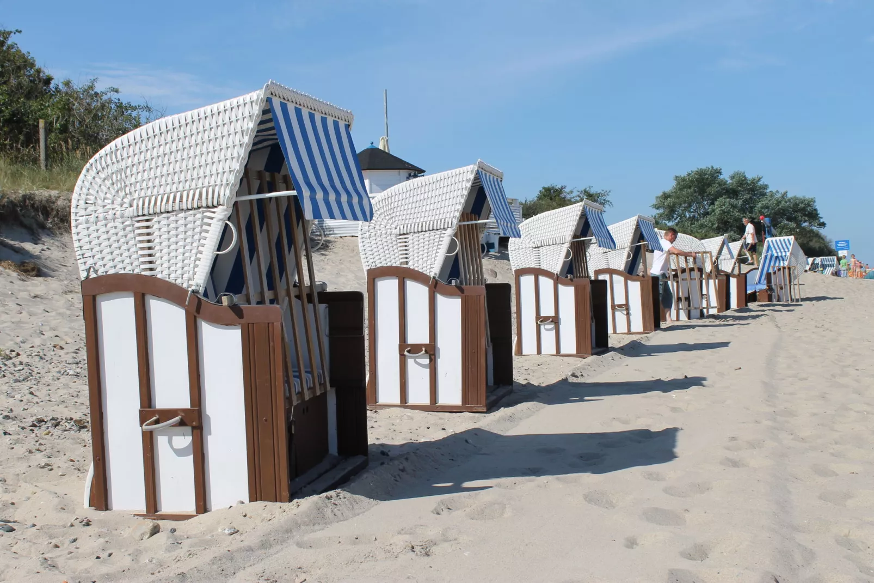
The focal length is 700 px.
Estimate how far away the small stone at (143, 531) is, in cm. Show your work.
Edges: (132, 536), (157, 521)
Actual size: about 13.7 cm
Size in the image = sqrt((157 - 132)^2 + (536 - 521)^2) = 29 px
Depth = focal length * actual size / size in the image = 700 * 13.7 / 29 = 330.7 cm
